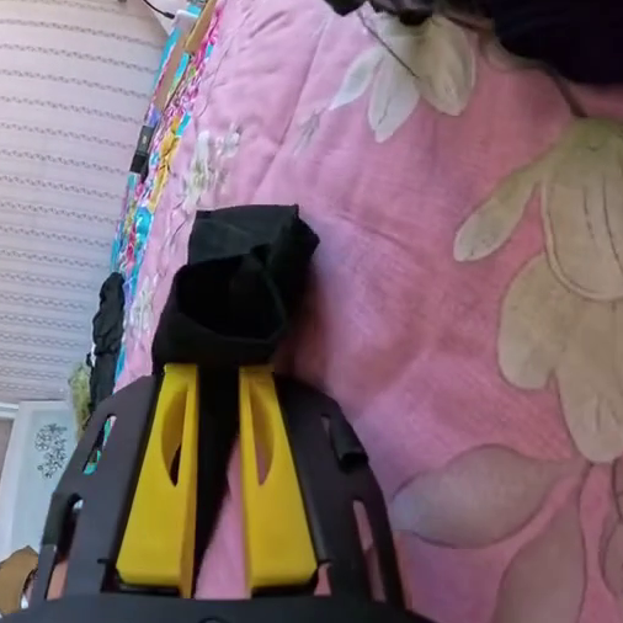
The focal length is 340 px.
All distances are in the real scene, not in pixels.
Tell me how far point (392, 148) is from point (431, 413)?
0.100 m

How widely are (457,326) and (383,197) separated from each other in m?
0.060

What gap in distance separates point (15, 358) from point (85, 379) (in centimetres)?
76.9

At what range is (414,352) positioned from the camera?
116 mm

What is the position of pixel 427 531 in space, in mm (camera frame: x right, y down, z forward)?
(39, 64, 91)

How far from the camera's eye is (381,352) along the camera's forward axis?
12.7cm

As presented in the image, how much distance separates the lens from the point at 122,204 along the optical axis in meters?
1.436

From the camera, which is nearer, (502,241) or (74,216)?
(502,241)

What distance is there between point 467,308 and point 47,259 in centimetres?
181.2

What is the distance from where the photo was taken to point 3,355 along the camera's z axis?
1369 millimetres

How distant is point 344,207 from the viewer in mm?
157

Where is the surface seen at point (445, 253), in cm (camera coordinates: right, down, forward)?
(4.4, -1.9, 11.1)

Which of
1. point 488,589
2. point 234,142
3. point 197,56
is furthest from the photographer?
point 197,56

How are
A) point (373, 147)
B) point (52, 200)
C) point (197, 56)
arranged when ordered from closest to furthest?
point (373, 147) → point (197, 56) → point (52, 200)

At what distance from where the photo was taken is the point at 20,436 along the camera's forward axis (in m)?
1.334

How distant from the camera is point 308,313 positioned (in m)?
0.165

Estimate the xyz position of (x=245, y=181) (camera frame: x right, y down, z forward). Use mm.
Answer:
(-48, -104, 265)

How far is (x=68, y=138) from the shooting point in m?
1.185

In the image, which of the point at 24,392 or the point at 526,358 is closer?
the point at 526,358

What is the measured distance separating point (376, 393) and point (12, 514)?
1805 mm

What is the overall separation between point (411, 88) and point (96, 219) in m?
1.678

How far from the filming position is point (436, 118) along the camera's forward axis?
4.62 inches

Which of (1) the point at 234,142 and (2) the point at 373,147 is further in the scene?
(1) the point at 234,142
